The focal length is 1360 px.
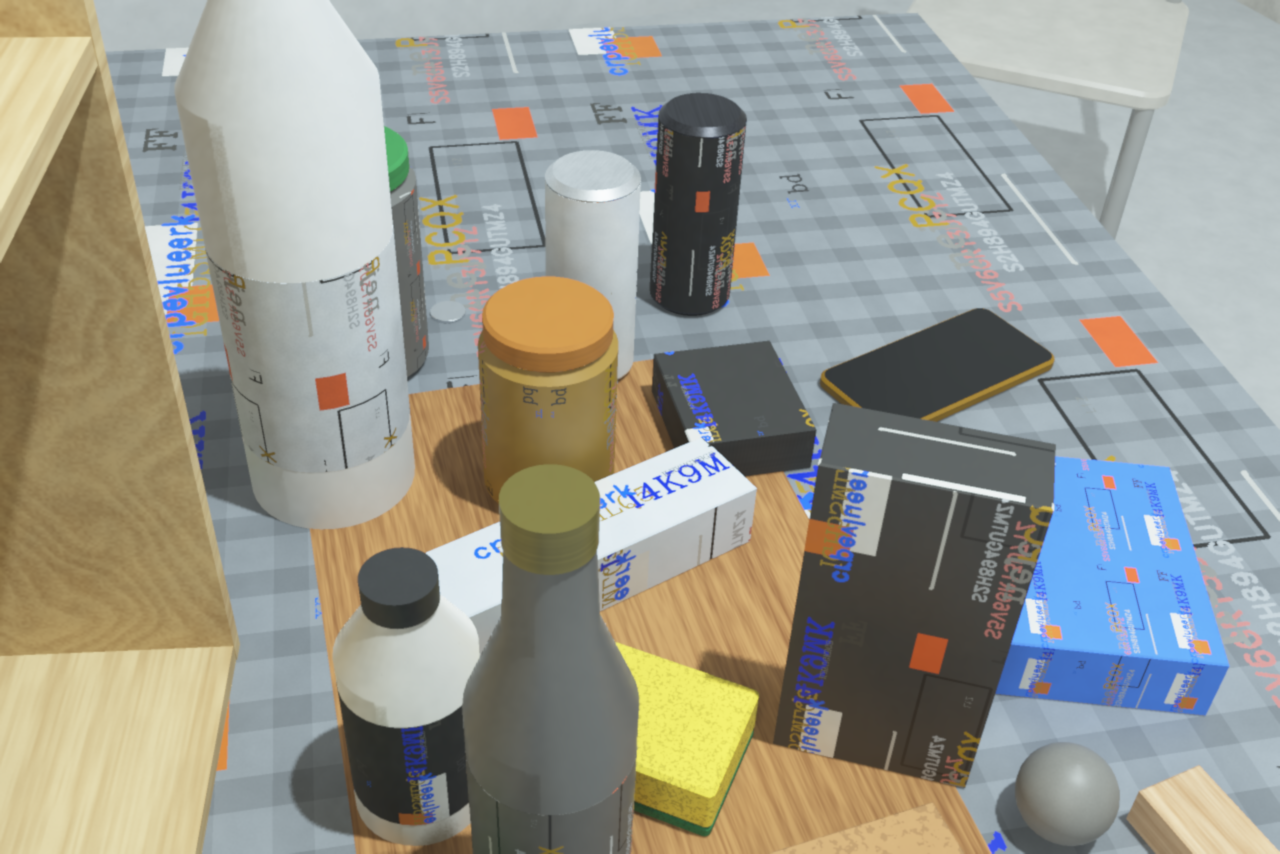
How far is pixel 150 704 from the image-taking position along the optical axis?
0.610 m

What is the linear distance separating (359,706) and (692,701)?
152 millimetres

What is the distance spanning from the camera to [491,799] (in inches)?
17.98

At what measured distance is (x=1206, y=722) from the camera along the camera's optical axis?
0.637 meters

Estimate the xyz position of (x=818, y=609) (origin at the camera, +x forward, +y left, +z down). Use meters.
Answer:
(0.556, -0.073, 0.075)

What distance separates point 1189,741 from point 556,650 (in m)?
0.358

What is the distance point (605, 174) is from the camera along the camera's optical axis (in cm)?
74.3

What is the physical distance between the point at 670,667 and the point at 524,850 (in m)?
0.158

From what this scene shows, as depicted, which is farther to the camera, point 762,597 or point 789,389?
point 789,389

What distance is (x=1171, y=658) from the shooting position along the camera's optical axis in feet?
2.027

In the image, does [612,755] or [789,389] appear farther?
[789,389]

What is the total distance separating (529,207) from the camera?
972mm

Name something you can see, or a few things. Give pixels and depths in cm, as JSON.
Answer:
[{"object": "box", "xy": [911, 590], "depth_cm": 53.6}, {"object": "can", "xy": [696, 202], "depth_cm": 81.7}]

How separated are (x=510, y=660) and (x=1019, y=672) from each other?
0.994ft

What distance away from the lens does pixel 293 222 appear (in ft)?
1.951

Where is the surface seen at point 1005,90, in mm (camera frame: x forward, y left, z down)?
(3087, -833, -767)

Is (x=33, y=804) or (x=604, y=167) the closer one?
(x=33, y=804)

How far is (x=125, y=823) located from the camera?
562mm
